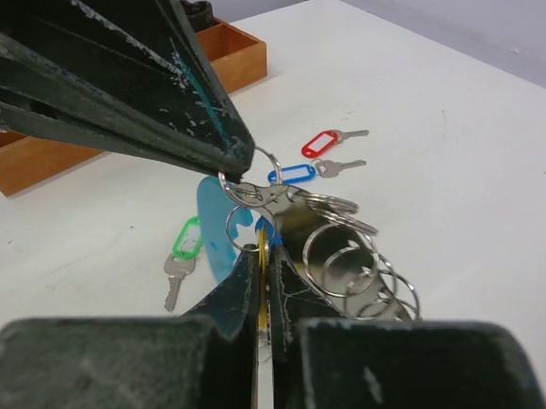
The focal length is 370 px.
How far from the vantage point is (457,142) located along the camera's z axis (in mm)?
403

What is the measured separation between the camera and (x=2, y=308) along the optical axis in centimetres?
27.9

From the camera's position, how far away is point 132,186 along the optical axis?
366mm

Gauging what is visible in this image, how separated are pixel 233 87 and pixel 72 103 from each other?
15.82 inches

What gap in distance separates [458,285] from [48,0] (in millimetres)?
302

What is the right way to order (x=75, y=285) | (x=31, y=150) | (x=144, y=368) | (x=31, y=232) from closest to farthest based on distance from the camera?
(x=144, y=368)
(x=75, y=285)
(x=31, y=232)
(x=31, y=150)

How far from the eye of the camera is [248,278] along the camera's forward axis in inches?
4.04

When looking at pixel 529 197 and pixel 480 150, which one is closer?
pixel 529 197

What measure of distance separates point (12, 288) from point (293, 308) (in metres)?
0.30

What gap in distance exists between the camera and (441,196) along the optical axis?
1.149 ft

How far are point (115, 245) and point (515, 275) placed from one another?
0.33m

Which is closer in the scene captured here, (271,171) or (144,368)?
(144,368)

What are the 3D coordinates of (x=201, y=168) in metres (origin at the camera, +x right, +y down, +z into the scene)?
(-0.023, -0.012, 0.120)

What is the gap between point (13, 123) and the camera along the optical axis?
11.4cm

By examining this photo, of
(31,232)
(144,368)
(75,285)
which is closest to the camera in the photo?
(144,368)

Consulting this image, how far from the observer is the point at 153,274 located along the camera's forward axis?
297 mm

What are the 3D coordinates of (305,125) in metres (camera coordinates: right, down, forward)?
(0.038, -0.092, 0.429)

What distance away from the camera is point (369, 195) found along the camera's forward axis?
1.155ft

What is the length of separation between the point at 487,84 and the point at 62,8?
527mm

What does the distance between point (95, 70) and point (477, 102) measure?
47.6cm

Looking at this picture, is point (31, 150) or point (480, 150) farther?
point (480, 150)

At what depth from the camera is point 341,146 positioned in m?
0.40

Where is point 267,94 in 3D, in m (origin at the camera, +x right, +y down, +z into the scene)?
(-0.007, -0.143, 0.477)
